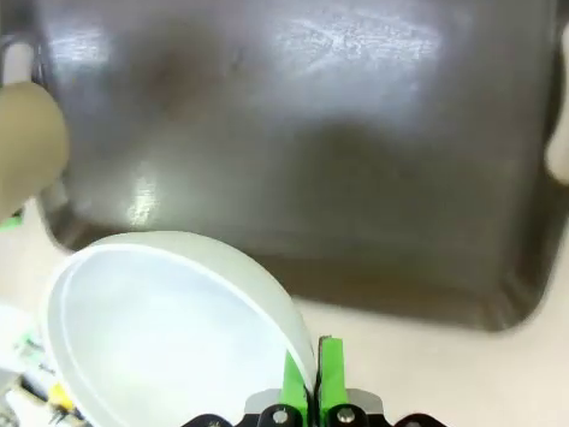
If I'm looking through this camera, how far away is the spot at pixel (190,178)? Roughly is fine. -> around 30 centimetres
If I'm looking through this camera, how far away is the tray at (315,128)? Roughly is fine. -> around 25 centimetres
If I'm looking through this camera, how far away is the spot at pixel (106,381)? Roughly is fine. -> around 17 centimetres
